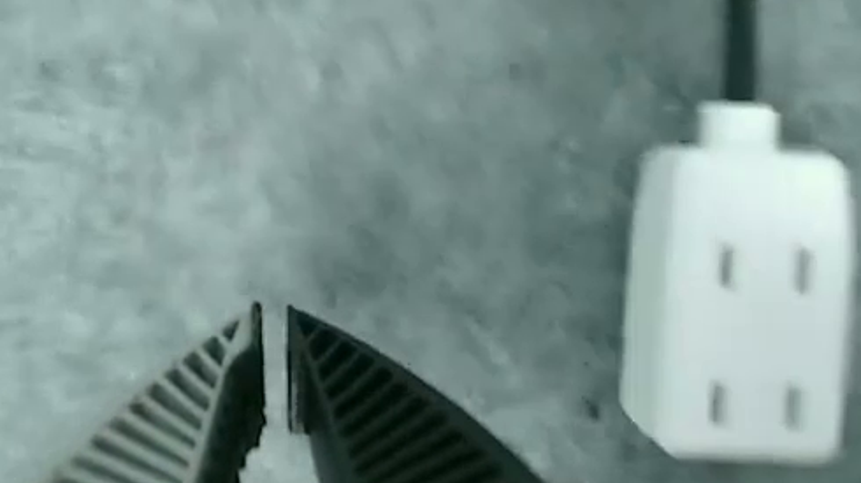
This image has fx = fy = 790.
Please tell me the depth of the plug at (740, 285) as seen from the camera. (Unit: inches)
4.9

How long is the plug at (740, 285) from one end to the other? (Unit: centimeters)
5.7

